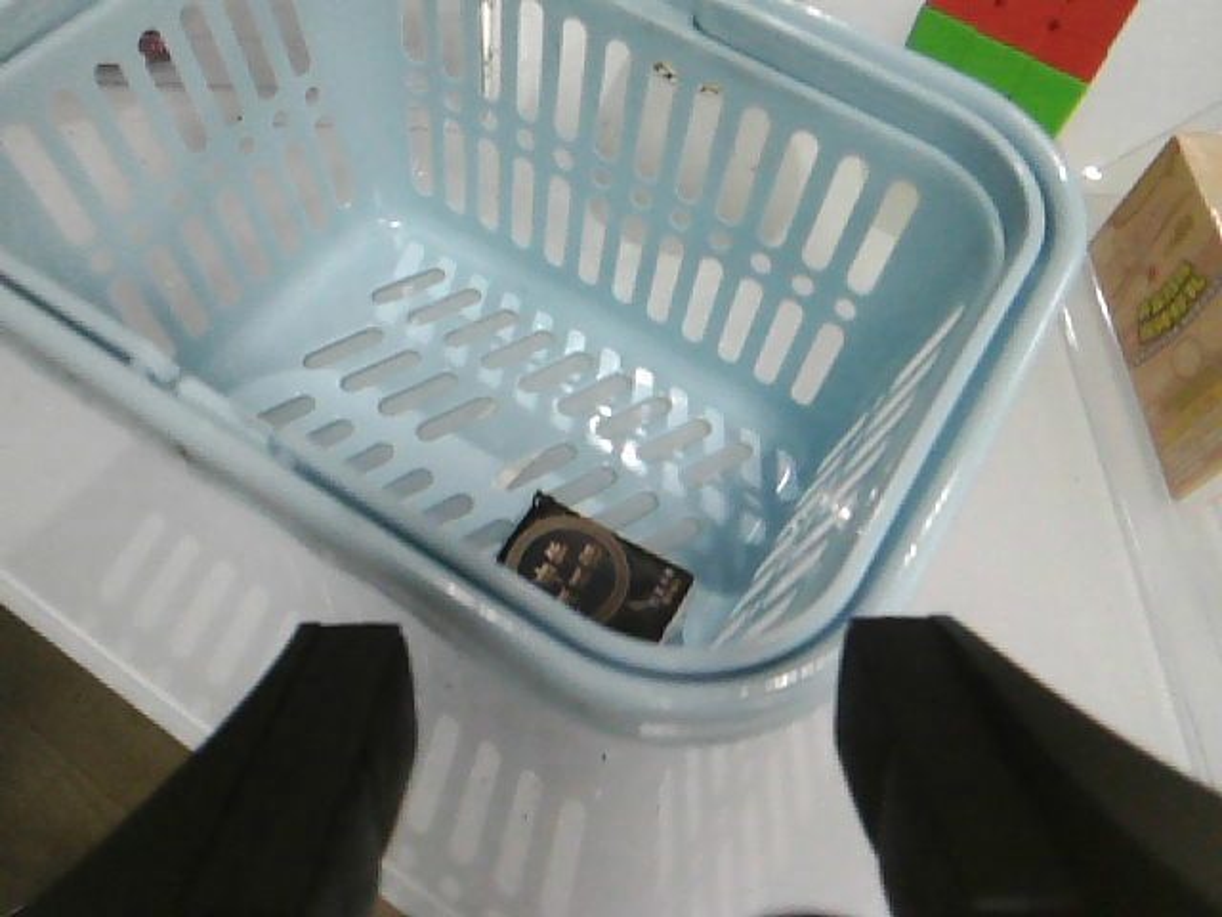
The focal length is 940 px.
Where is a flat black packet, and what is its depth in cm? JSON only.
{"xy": [596, 568], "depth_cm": 37.0}
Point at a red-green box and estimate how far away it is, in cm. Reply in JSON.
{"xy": [1022, 39], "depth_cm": 45.4}
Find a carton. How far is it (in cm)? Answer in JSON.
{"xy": [1175, 287], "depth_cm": 43.6}
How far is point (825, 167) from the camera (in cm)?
32.1
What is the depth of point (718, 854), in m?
0.35
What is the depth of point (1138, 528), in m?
0.43
